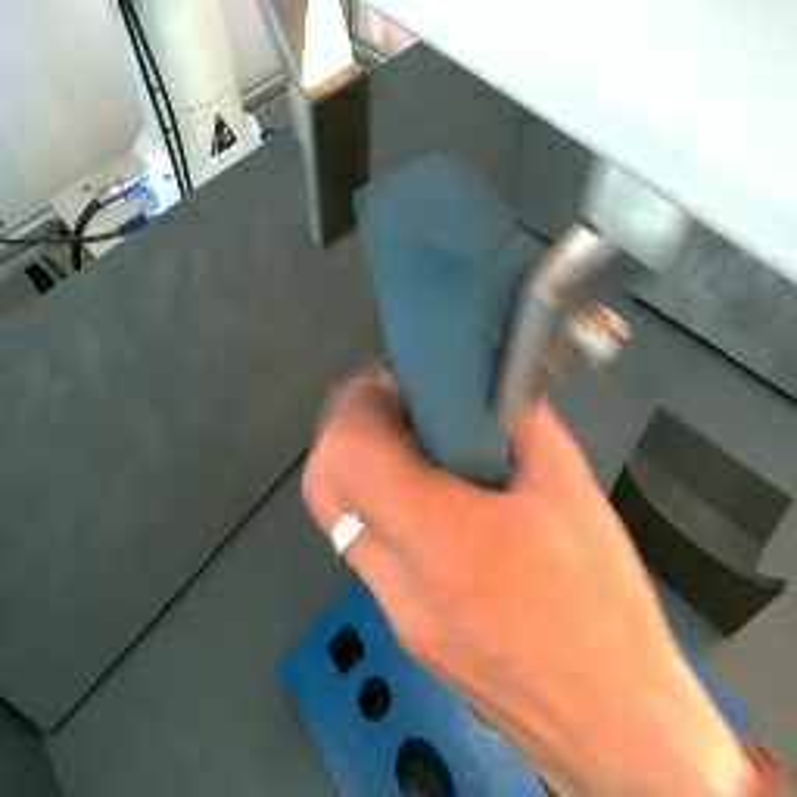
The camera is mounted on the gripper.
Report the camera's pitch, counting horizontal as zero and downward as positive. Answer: about 52 degrees
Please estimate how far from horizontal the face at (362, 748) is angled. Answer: about 2 degrees
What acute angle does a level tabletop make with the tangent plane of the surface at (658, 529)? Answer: about 89 degrees
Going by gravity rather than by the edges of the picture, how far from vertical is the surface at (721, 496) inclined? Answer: about 40 degrees
